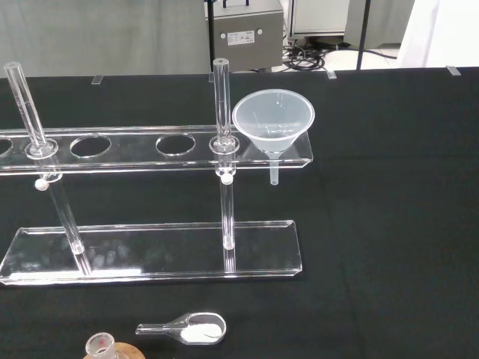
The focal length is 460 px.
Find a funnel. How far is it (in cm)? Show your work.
Position in the image: (273, 125)
Edges: (234, 109), (293, 144)
Apparent span = √((293 - 234)² + (144 - 109)²) = 69 px
True span ≈ 7.8 cm
Distance from the camera = focal length · true span / apparent span = 460 · 7.8 / 69 = 52.0 cm
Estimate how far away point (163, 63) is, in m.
1.956
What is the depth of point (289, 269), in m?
0.620
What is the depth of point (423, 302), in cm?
58.4
